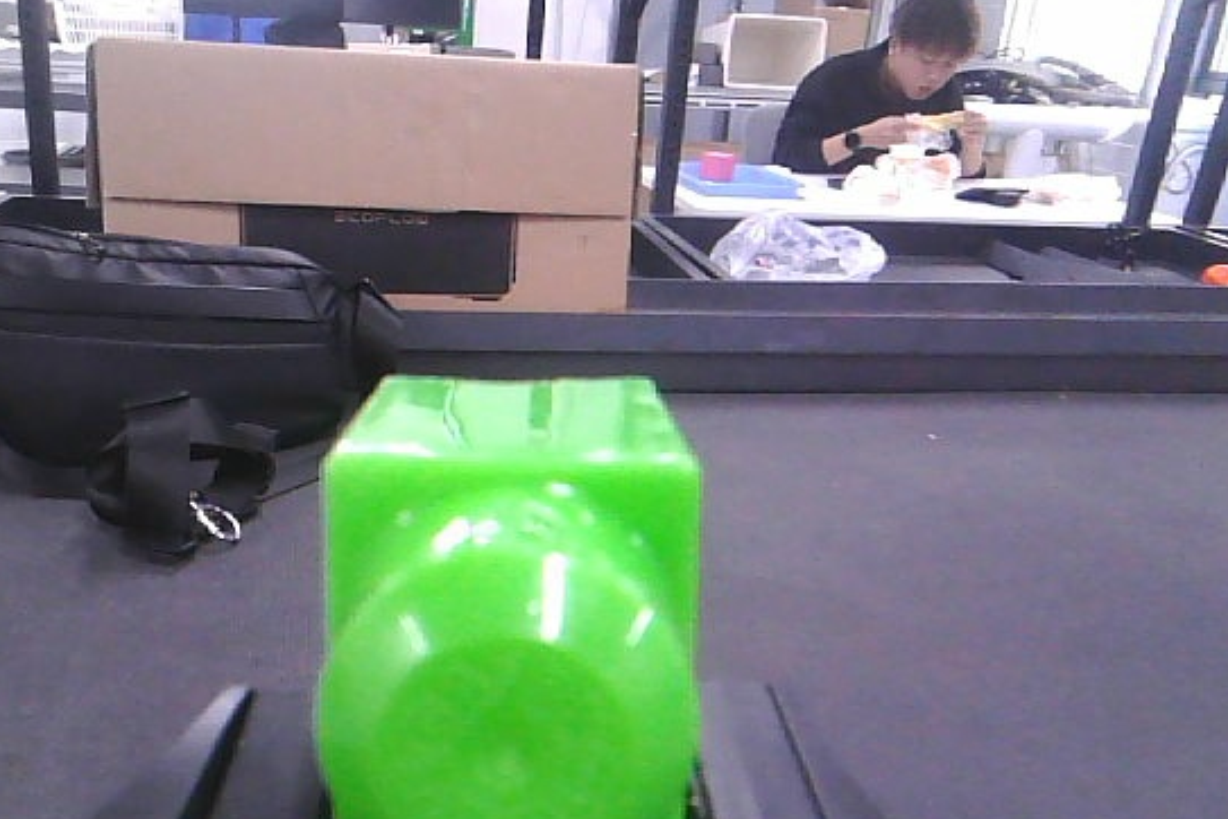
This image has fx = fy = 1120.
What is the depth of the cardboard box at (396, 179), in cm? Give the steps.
True size ~ 44.6 cm
Edge pixels: (96, 163), (634, 192)
Size in pixels = sqrt((634 - 96)**2 + (192 - 163)**2) = 539 px
Depth = focal length * true size / size in pixels = 1120 * 44.6 / 539 = 92.7 cm
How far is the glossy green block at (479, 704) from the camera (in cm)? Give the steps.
True size ~ 2.8 cm
Edge pixels: (320, 703), (695, 706)
Size in pixels = sqrt((695 - 320)**2 + (706 - 703)**2) = 375 px
Depth = focal length * true size / size in pixels = 1120 * 2.8 / 375 = 8.4 cm
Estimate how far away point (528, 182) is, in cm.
95.4
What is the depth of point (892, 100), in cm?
248.1
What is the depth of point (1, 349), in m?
0.773
